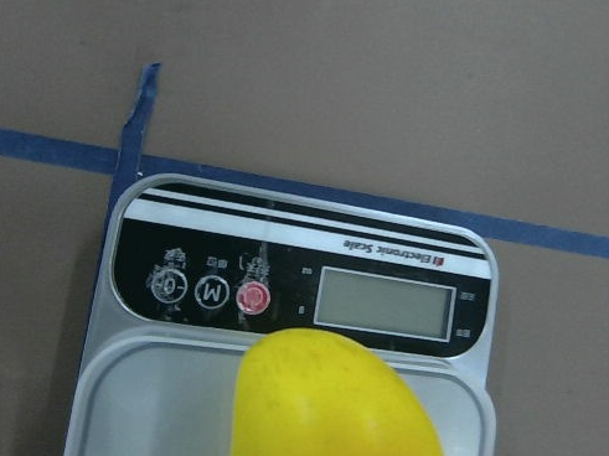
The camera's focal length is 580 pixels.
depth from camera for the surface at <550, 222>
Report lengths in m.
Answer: 0.253 m
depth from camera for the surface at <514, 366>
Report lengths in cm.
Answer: 24.4 cm
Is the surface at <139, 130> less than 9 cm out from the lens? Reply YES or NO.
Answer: NO
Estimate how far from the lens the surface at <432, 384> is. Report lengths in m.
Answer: 0.201 m
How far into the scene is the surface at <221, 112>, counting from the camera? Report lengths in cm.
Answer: 22.8 cm
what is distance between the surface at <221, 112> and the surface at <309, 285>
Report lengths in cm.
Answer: 7.7 cm
